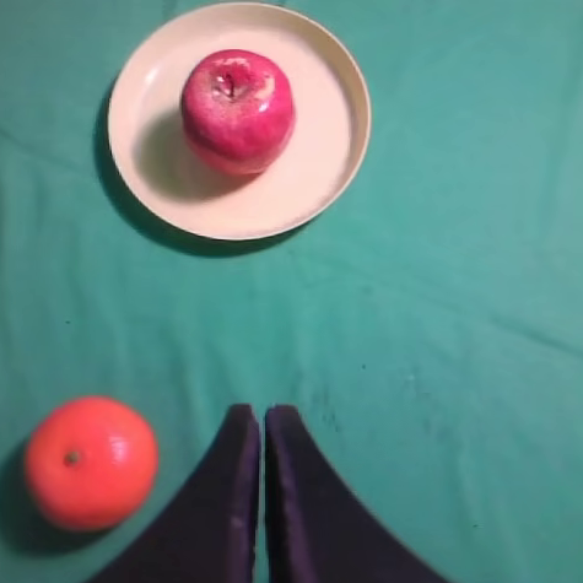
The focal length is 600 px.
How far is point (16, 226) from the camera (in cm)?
42.3
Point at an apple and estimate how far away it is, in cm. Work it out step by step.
Location: (237, 111)
Edges: (238, 49), (238, 174)
Size in the image = 174 - 49 = 125 px
True size ~ 7.6 cm
Distance = focal length * true size / size in the image = 600 * 7.6 / 125 = 36.5 cm
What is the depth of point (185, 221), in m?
0.421
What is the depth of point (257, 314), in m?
0.408
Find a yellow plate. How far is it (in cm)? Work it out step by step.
Location: (323, 156)
Edges: (107, 121), (371, 121)
Size in the image = 371 - 107 = 264 px
True size ~ 18.7 cm
Distance = focal length * true size / size in the image = 600 * 18.7 / 264 = 42.5 cm
